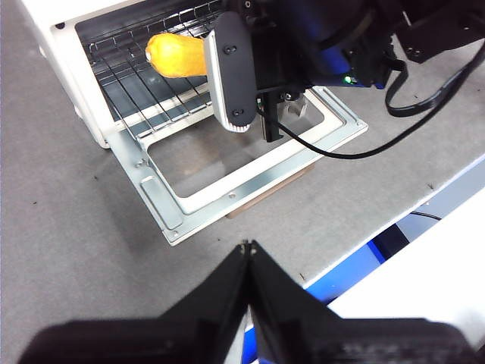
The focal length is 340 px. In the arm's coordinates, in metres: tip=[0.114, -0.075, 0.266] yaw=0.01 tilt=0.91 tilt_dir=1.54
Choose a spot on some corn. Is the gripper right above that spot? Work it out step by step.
Corn: pixel (174, 54)
Where the gripper would land: (237, 348)
Error right in the image ≈ -0.060 m
Error up in the image ≈ 0.210 m
Image right, in the arm's axes = (cos(yaw), sin(yaw)) = (cos(0.01), sin(0.01)) = (1.000, 0.010)
Image up, in the arm's axes = (-sin(yaw), cos(yaw)) = (-0.010, 1.000)
Move = error right * image right + error up * image up = -0.060 * (1.000, 0.010) + 0.210 * (-0.010, 1.000) = (-0.062, 0.209) m
New position = tip + move = (0.114, -0.075) + (-0.062, 0.209) = (0.052, 0.134) m
Distance to move = sqrt((-0.062)^2 + 0.209^2) = 0.218 m
Lined up (within 0.02 m)? 0.218 >= 0.02, so no
